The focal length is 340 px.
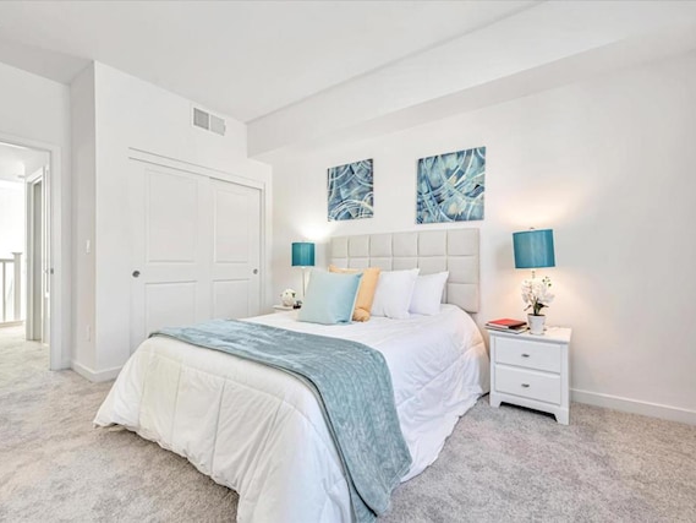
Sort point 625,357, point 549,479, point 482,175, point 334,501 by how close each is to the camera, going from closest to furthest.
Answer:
point 334,501 → point 549,479 → point 625,357 → point 482,175

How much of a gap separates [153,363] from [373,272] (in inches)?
65.9

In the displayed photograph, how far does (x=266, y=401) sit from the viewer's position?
1381 millimetres

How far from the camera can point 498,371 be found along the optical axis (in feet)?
7.93

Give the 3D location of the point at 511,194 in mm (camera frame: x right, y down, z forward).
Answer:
(1368, -561, 2772)

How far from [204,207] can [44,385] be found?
2118mm

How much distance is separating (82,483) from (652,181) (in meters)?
3.71

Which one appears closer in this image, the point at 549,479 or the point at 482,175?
the point at 549,479

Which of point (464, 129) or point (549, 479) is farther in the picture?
point (464, 129)

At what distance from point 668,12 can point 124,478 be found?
12.3ft

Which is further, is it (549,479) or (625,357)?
(625,357)

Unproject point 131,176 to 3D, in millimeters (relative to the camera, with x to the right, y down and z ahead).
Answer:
(-2036, -799, 3330)

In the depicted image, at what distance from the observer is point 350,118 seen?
125 inches

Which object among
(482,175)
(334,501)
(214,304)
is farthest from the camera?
(214,304)

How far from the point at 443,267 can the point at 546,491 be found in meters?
1.83

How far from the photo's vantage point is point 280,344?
1817 mm

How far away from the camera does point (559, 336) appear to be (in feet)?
7.33

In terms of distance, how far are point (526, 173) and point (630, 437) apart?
1934mm

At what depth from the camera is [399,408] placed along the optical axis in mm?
1724

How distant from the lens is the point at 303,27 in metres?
2.50

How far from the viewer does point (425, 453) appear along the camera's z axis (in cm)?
175

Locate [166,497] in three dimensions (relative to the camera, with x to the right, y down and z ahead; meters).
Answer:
(-0.79, 1.03, 1.54)

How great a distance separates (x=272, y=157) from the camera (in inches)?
167
